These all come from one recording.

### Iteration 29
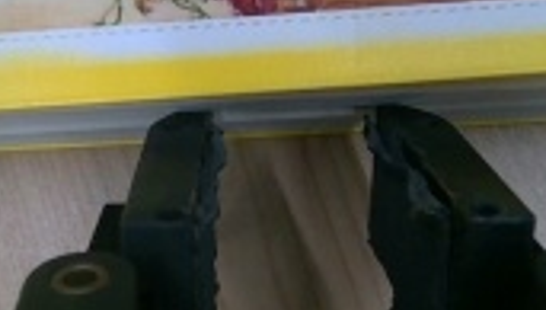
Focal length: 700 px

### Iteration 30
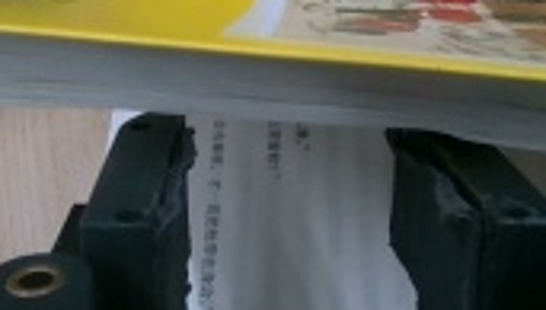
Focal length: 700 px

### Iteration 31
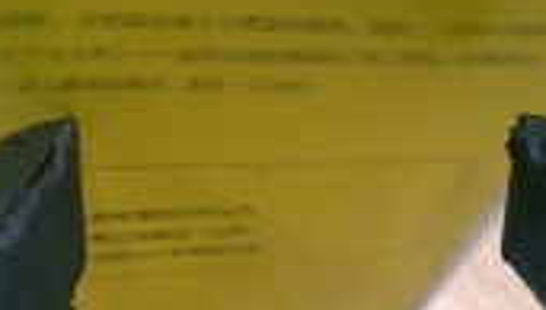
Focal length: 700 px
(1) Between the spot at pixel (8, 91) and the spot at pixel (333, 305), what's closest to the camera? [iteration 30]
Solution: The spot at pixel (8, 91)
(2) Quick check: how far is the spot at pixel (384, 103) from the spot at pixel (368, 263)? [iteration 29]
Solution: Around 3.1 centimetres
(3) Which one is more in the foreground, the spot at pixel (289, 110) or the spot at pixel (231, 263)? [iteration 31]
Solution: The spot at pixel (289, 110)
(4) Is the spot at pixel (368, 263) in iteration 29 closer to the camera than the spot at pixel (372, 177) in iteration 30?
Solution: Yes
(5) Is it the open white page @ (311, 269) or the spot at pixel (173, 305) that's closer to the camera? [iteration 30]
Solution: The spot at pixel (173, 305)
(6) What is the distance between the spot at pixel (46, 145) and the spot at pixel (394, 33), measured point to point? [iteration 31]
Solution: Around 6.0 centimetres
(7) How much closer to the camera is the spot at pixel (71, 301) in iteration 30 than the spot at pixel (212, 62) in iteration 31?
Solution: 4.9 centimetres
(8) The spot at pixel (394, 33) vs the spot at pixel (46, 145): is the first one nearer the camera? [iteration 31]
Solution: No
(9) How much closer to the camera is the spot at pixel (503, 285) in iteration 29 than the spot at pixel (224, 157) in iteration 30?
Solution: 9.5 centimetres
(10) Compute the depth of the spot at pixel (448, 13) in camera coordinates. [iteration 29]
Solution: Around 9.2 centimetres
